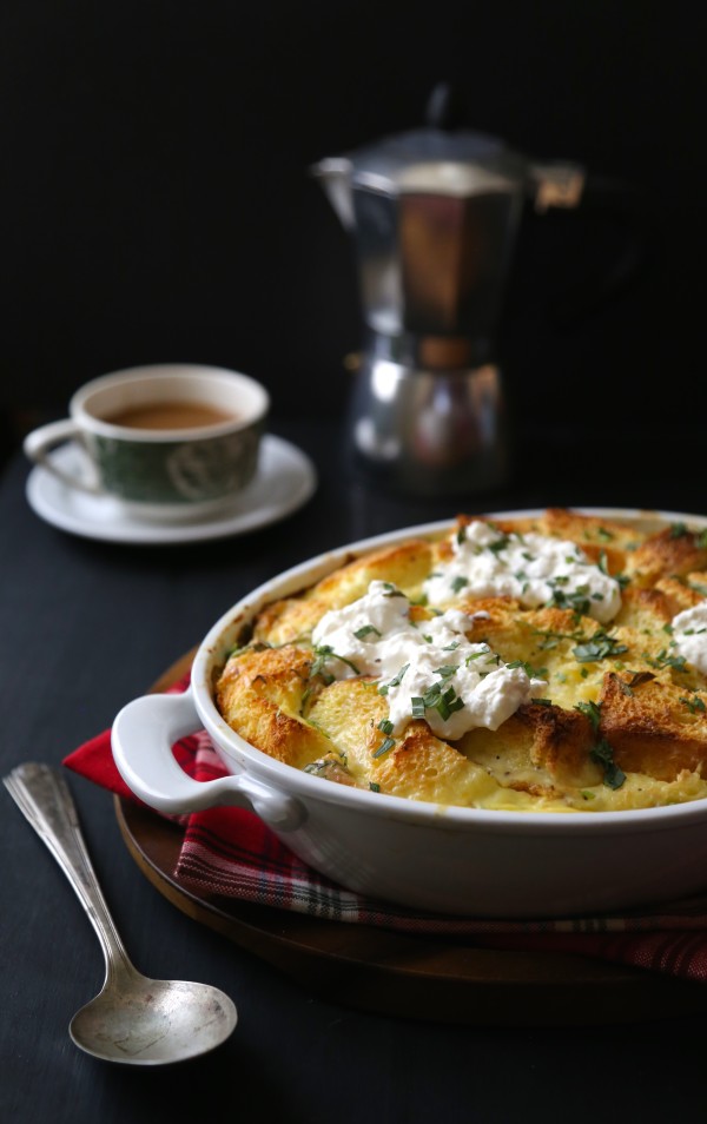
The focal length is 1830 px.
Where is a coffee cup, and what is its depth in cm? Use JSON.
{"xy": [160, 438], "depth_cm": 88.0}
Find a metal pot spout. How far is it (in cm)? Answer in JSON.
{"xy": [337, 186], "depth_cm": 90.9}
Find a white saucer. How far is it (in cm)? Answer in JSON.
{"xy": [235, 518], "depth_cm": 91.2}
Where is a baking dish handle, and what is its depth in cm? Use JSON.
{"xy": [170, 780], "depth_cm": 64.7}
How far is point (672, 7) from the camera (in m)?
0.919
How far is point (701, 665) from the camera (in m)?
0.677
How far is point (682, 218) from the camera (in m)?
0.970
